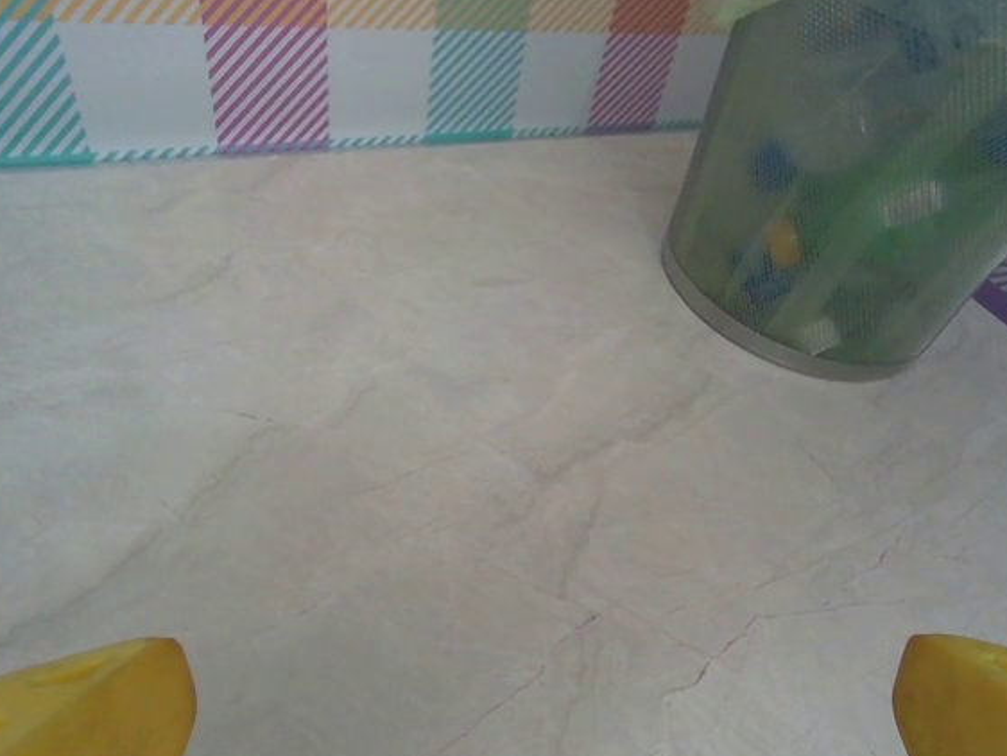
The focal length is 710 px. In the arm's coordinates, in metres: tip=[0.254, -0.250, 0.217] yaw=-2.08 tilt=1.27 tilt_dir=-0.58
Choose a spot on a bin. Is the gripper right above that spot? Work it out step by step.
Bin: pixel (869, 178)
Going straight down, the gripper lands: below the picture
Error right in the picture ≈ 0.197 m
Error up in the picture ≈ 0.326 m
Picture right, in the arm's axes = (cos(yaw), sin(yaw)) = (cos(-2.08), sin(-2.08)) = (-0.487, -0.873)
Picture up, in the arm's axes = (-sin(yaw), cos(yaw)) = (0.873, -0.487)
Move = error right × picture right + error up × picture up = 0.197 × (-0.487, -0.873) + 0.326 × (0.873, -0.487) = (0.189, -0.331) m
New position = tip + move = (0.254, -0.250) + (0.189, -0.331) = (0.443, -0.581) m
Length of the move = √(0.189² + (-0.331)²) = 0.381 m
Lined up (within 0.02 m)? 0.381 ≥ 0.02, so no
